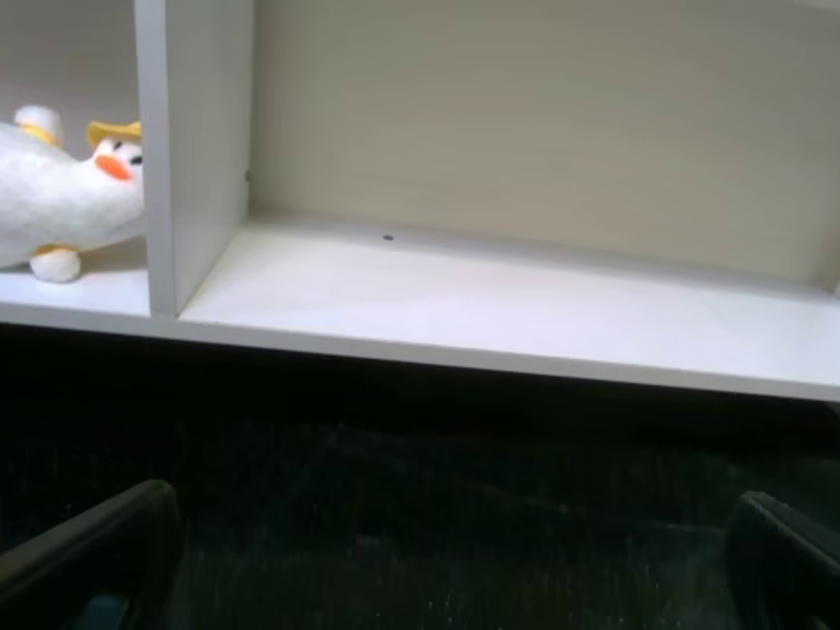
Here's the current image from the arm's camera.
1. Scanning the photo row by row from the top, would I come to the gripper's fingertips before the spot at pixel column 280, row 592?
yes
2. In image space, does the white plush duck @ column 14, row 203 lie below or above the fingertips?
above
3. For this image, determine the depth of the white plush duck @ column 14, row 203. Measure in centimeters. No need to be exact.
28
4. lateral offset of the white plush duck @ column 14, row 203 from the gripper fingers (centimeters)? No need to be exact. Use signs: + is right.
-22
